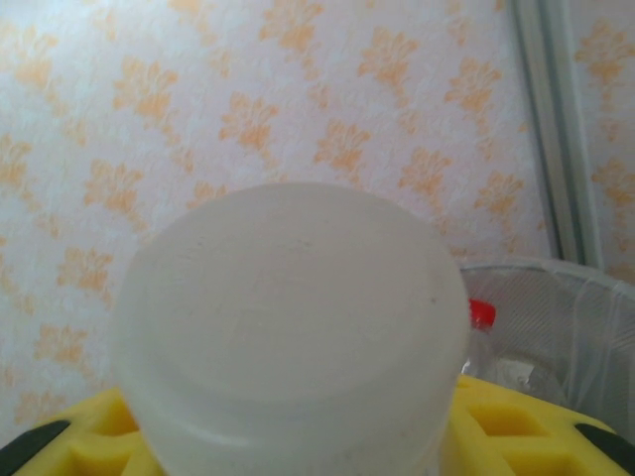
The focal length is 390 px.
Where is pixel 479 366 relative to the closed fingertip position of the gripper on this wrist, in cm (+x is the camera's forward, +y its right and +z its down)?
(28.5, 15.5, 9.4)

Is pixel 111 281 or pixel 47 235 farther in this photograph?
pixel 111 281

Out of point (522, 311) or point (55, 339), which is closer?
point (522, 311)

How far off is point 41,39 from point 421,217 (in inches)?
15.08

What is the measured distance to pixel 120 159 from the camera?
35.5cm

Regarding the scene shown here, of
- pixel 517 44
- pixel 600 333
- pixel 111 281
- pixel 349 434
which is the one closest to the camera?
pixel 349 434

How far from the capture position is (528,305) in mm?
338

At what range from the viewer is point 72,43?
31.7 centimetres

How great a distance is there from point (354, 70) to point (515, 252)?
0.29 metres

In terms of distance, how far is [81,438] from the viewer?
0.06 metres

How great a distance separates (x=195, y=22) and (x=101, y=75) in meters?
0.09

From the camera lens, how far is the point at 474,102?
0.39 metres

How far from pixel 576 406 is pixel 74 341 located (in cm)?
49.4

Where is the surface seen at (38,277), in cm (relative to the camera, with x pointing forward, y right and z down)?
(38.1, -28.1, 4.2)

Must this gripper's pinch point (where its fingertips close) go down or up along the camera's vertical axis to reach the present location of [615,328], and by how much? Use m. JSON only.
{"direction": "down", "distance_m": 0.032}

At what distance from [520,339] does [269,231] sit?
14.53 inches

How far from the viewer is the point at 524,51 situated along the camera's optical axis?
0.36 m

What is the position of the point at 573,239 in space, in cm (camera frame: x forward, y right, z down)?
(43.4, 28.5, 0.5)

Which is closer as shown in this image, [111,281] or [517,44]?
[517,44]

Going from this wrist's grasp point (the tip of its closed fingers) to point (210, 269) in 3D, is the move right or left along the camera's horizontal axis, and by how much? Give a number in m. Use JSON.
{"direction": "left", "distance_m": 0.017}

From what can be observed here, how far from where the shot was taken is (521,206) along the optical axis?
1.449 ft

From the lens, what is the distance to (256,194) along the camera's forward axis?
68 mm

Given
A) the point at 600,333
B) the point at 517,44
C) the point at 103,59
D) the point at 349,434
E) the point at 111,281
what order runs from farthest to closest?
1. the point at 111,281
2. the point at 517,44
3. the point at 103,59
4. the point at 600,333
5. the point at 349,434

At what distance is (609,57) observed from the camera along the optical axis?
12.45 inches

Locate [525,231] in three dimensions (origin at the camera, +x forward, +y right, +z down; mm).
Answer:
(455, 240, -4)

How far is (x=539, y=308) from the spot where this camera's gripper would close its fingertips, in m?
0.30

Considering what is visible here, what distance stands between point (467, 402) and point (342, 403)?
1.39 inches
